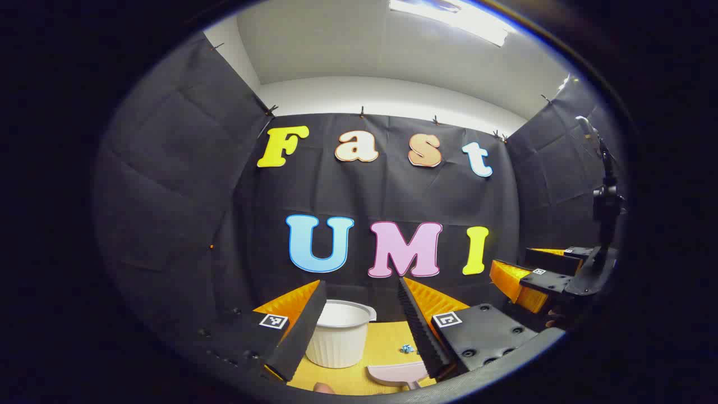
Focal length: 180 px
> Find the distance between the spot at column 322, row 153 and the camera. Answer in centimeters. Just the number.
80.3
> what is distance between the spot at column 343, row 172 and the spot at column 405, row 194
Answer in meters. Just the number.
0.298
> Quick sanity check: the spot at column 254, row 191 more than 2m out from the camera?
no
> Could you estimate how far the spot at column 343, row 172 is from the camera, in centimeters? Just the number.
78.4
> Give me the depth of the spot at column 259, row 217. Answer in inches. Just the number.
29.8
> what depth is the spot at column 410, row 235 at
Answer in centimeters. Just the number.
74.0
